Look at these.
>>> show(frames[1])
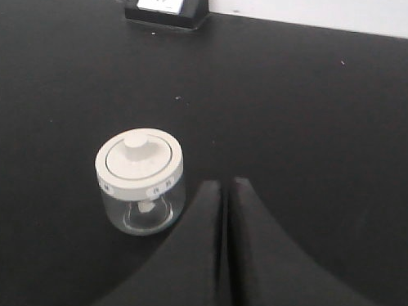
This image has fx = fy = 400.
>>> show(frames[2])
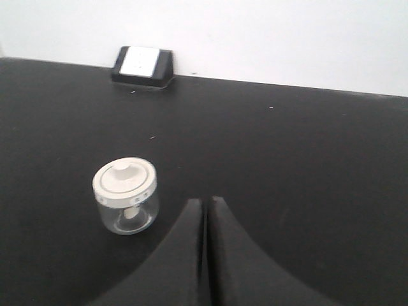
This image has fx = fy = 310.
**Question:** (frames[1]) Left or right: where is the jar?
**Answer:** Left

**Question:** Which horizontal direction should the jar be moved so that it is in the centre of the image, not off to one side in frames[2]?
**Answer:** Right

